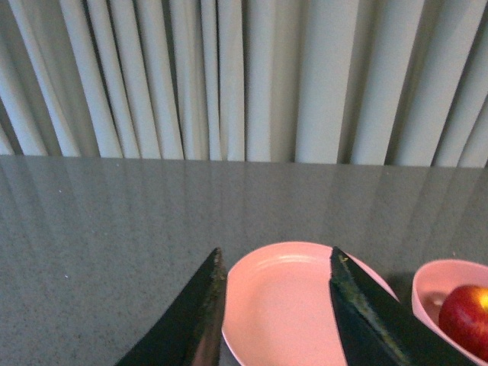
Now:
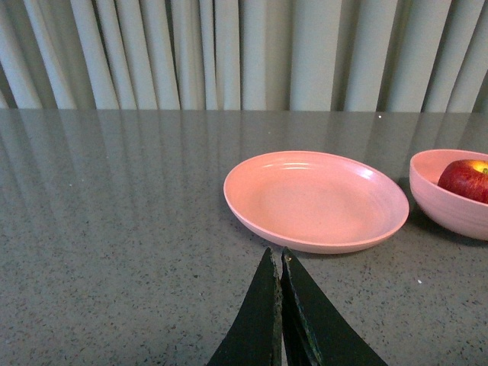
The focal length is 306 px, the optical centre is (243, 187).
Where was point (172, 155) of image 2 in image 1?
[171, 231]
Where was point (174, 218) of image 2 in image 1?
hidden
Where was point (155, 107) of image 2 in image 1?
[158, 157]
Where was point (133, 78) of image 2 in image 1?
[137, 128]
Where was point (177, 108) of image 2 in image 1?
[180, 158]
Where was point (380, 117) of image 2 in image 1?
[387, 173]
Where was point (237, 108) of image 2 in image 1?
[241, 159]
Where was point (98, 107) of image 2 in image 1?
[102, 156]
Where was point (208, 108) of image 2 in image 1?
[212, 159]
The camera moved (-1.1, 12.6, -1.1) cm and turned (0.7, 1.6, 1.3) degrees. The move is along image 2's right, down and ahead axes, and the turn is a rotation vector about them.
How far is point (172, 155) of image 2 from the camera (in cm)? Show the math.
In image 1: (171, 231)
Lens distortion: small
Corrected for the turn = (171, 231) rotated by (-0.7, -1.6, -1.3) degrees = (163, 237)
Shift in y = 237 − 155 = 82 px
Pixels from centre = 237 − 187 = 50 px
Depth = (focal length × move down − pixels from centre × move ahead) / shift = (306 × 12.6 − 50 × (-1.1)) / 82 = (3855.6 − (-55)) / 82 = 3910.6 / 82 = 47.7 cm
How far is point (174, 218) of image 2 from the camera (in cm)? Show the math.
In image 1: hidden, so can't triangulate
Depth by eye ≈ 32.8 cm
